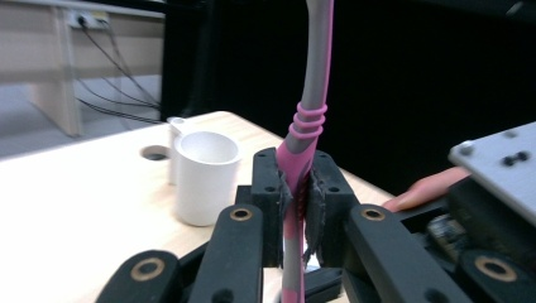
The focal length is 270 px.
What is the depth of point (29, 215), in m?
0.290
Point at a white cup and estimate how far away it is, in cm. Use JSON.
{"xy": [207, 153], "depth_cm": 35.3}
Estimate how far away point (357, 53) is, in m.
0.820
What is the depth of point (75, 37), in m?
1.255
